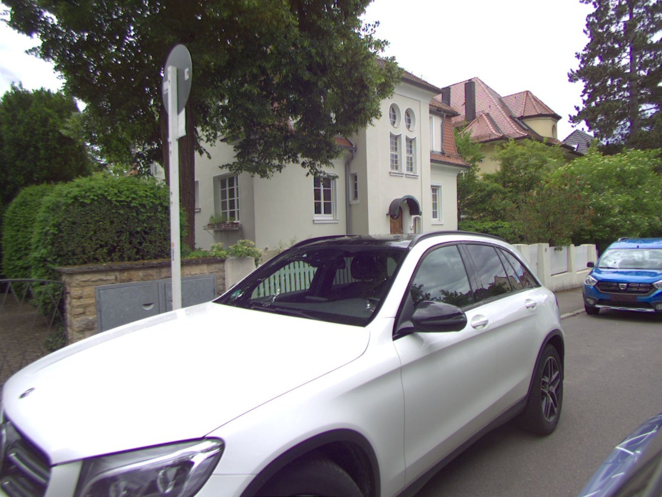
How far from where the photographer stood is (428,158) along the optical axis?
59.9 ft

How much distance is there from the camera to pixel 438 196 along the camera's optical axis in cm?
2116

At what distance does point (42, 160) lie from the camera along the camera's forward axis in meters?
11.9

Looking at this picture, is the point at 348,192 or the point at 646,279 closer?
the point at 646,279

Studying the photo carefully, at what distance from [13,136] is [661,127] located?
33165 millimetres

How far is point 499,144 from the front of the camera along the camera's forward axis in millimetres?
24658

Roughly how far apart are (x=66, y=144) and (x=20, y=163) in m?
1.41

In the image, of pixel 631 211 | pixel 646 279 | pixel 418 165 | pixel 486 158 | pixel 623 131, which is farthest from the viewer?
pixel 623 131

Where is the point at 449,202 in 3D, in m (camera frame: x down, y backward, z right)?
(-2.24, -21.42, 5.99)

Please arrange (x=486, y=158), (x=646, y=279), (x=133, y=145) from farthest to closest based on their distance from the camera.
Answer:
(x=486, y=158), (x=133, y=145), (x=646, y=279)

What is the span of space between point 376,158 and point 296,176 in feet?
11.3

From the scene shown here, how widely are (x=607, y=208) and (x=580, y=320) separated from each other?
14.4m

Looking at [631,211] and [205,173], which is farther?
[631,211]

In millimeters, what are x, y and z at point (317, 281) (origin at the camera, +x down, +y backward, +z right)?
(304, -3905, -137)

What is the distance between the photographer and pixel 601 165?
19.5 m

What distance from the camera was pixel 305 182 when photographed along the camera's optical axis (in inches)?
577

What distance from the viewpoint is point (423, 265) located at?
251 centimetres

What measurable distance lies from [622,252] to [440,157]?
31.1ft

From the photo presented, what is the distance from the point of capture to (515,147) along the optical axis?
80.0ft

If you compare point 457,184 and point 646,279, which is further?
point 457,184

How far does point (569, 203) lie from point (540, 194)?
3.14ft

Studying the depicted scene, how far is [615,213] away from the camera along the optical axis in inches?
765

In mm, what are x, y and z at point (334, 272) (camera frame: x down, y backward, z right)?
(218, -3842, 29)
